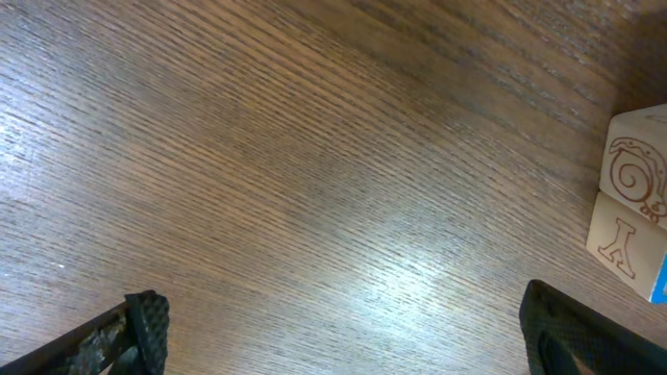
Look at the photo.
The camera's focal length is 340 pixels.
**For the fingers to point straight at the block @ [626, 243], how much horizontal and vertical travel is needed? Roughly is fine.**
4 inches to the right, then 0 inches up

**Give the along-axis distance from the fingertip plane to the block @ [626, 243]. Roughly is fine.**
1 inch

